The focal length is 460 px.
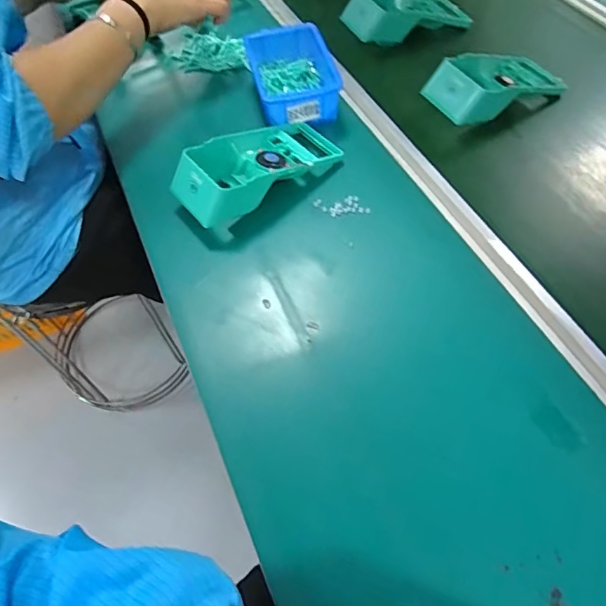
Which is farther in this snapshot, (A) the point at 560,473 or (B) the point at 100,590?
(A) the point at 560,473

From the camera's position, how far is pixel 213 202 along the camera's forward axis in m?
0.461

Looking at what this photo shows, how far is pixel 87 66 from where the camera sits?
1.577 feet

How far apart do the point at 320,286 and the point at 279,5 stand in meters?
0.562

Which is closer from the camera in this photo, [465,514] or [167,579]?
[167,579]

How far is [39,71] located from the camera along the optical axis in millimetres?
437

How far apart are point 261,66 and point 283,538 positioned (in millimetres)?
549

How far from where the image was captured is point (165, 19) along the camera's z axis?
21.75 inches

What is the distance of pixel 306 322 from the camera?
1.411ft

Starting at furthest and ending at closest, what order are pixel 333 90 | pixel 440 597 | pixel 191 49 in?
pixel 191 49
pixel 333 90
pixel 440 597

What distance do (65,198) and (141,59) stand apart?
238mm

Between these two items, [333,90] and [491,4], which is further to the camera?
[491,4]

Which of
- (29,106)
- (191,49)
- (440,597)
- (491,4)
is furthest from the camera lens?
(491,4)

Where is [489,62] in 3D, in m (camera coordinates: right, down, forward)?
(0.250, -0.323, 0.616)

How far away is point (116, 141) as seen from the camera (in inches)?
22.24

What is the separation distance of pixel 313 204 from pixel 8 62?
0.313 m

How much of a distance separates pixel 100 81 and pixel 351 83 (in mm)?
312

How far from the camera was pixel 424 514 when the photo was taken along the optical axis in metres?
0.347

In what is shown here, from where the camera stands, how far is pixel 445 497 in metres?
0.351

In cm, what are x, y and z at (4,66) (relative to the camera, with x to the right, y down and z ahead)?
(-26.7, -21.2, 41.0)

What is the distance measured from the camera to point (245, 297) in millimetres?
448

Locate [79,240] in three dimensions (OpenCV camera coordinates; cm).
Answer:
(-32.8, -9.1, 67.4)

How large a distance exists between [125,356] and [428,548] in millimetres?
1100
